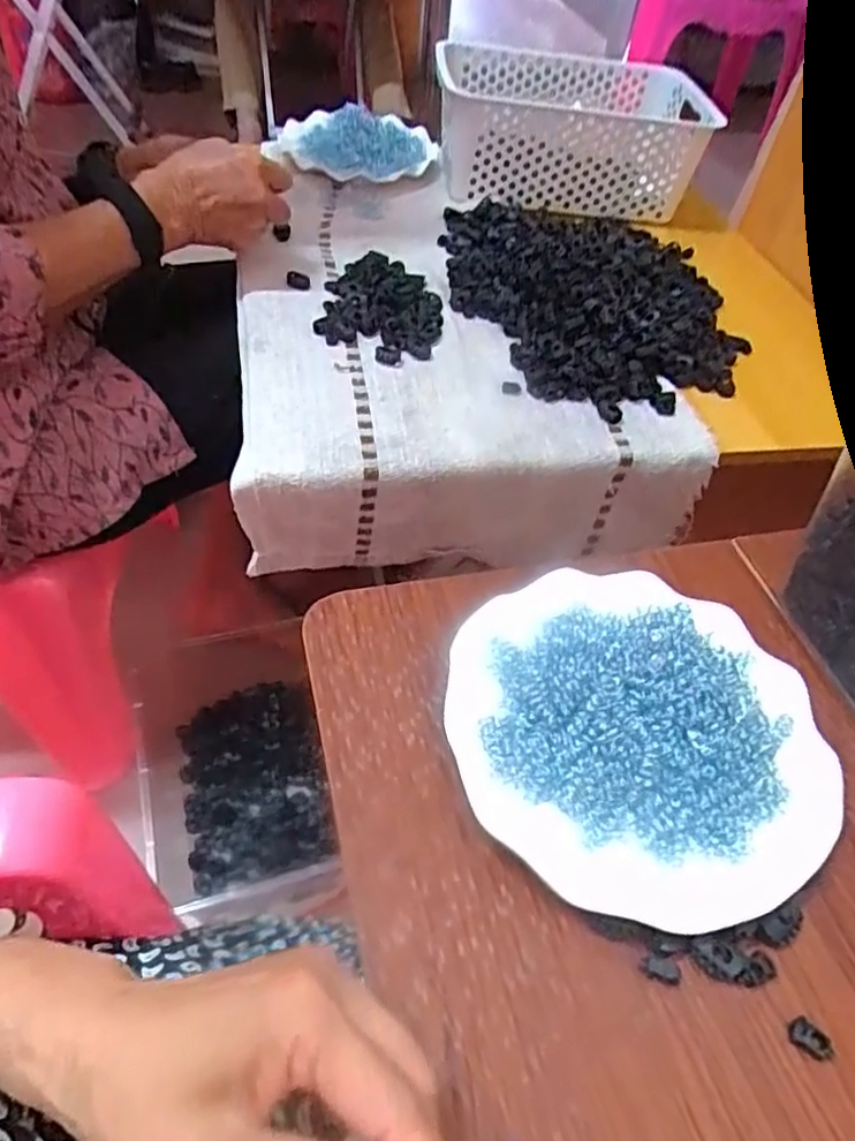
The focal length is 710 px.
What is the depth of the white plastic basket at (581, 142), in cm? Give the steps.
Edge pixels: (439, 89), (726, 120)
Physical size ≈ 35.9 cm
Size in pixels = √((726 − 439)² + (120 − 89)²) = 289 px
Distance = focal length × physical size ÷ size in pixels = 710 × 35.9 ÷ 289 = 88.2 cm
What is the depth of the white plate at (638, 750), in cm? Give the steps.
Edge pixels: (452, 755), (838, 758)
Physical size ≈ 19.4 cm
Size in pixels = √((838 − 452)² + (758 − 755)²) = 386 px
Distance = focal length × physical size ÷ size in pixels = 710 × 19.4 ÷ 386 = 35.7 cm
